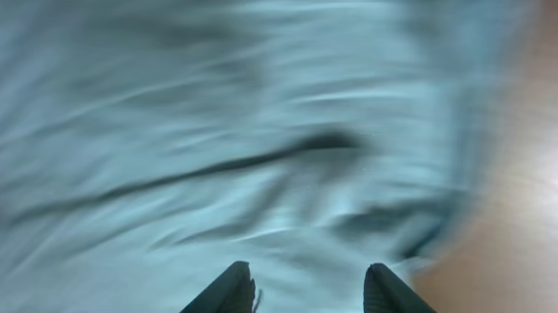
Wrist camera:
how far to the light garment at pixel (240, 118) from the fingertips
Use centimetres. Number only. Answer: 10.6
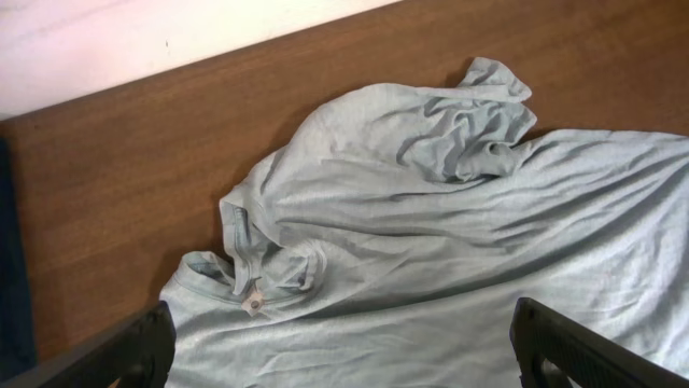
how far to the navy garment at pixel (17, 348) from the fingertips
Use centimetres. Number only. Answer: 31.9
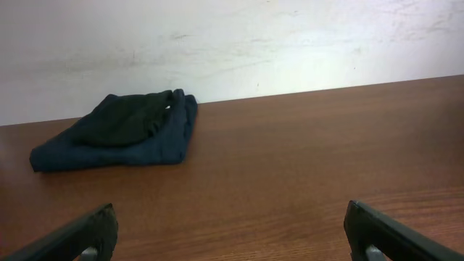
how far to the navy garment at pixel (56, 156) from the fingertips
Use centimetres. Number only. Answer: 42.2
